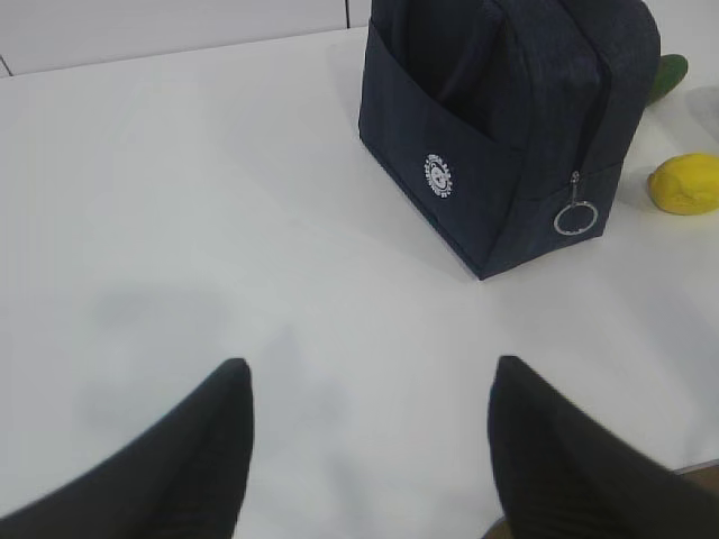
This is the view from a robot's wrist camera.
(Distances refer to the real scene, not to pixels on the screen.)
### How far is the point at (364, 465) to the point at (603, 355)? Answer in a sentence.
distance from the point at (364, 465) to the point at (603, 355) is roughly 19.1 centimeters

### What's the distance between the point at (710, 109) and the point at (60, 519)? Answer in a sentence.
Measured point to point, the point at (710, 109) and the point at (60, 519) are 67.7 centimeters apart.

### Is it the point at (710, 109) or the point at (364, 465) that's farther from the camera? Answer in a sentence.
Between the point at (710, 109) and the point at (364, 465), the greater distance from the camera belongs to the point at (710, 109).

### Quick one: depth of the point at (303, 449)? Answer in a sentence.
The point at (303, 449) lies at roughly 36.7 centimeters from the camera.

### Determine the distance from the point at (303, 449) to the point at (280, 330). Answer in a sentence.
Going straight from the point at (303, 449) to the point at (280, 330) covers 9.4 centimeters.

